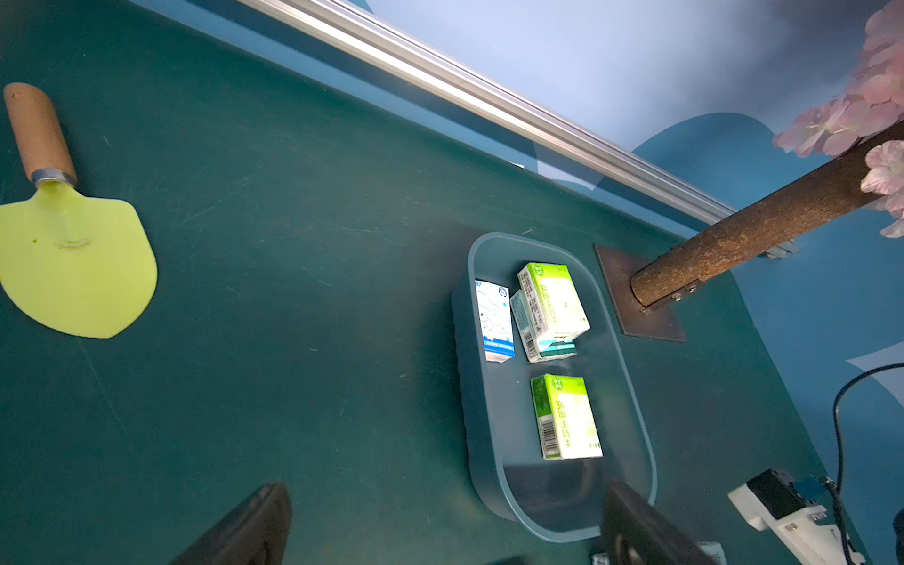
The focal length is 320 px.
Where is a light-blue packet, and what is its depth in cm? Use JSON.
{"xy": [493, 321], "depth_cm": 30.0}
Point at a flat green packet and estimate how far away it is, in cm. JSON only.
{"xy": [565, 415], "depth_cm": 28.8}
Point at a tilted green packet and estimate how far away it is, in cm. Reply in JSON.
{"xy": [552, 302], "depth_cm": 30.5}
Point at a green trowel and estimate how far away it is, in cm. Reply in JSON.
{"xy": [74, 264], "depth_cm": 20.2}
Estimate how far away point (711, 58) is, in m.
0.423
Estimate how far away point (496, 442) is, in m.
0.218
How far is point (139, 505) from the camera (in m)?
0.176
